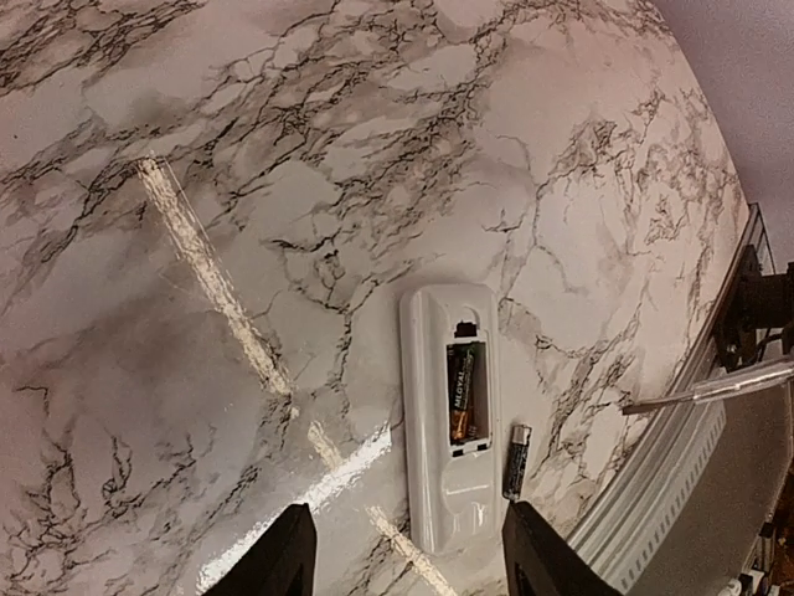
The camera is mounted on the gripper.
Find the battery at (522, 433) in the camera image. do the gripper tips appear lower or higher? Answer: lower
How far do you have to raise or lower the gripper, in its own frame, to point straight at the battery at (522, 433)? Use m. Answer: down: 0.063m
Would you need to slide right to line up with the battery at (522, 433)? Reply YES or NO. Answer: YES
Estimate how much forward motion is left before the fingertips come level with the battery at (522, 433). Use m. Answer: 0.104m
